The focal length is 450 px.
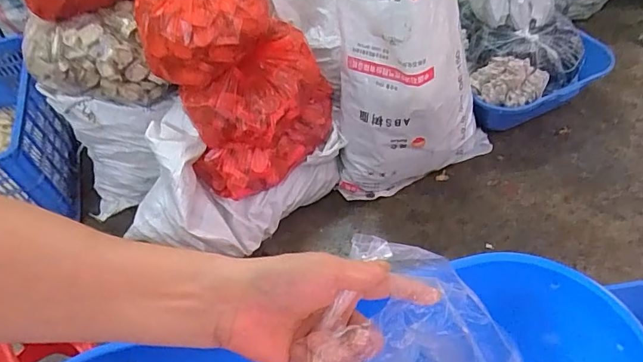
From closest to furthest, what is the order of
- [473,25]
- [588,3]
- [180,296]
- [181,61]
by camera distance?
[180,296] → [181,61] → [473,25] → [588,3]

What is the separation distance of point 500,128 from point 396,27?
600mm

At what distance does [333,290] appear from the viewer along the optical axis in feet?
0.910

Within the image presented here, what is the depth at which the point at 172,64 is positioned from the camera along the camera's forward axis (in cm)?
106.0

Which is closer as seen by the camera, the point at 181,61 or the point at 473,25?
the point at 181,61

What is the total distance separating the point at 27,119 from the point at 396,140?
3.447ft

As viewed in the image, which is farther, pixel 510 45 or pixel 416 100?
pixel 510 45

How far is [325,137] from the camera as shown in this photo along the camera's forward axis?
1.262m

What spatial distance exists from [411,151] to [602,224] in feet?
1.915

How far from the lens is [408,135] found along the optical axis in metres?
1.180

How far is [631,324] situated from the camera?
1.198 ft

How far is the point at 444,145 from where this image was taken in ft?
4.043

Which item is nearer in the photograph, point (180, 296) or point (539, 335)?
point (180, 296)

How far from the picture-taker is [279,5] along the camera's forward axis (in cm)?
136.4

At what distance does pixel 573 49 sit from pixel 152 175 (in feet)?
4.398

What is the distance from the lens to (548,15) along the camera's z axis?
140.9 cm

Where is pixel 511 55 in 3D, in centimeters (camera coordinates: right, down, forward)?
(60.2, -39.1, 138.1)

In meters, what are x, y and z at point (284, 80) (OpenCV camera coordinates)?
(-0.085, -0.245, 1.160)

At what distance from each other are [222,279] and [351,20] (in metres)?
0.971

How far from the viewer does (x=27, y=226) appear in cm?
27.5

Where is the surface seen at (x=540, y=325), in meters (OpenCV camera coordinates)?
(0.233, 0.153, 0.437)

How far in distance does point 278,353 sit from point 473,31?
1.537 metres

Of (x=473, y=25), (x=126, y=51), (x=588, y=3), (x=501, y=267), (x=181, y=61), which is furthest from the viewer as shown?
(x=588, y=3)
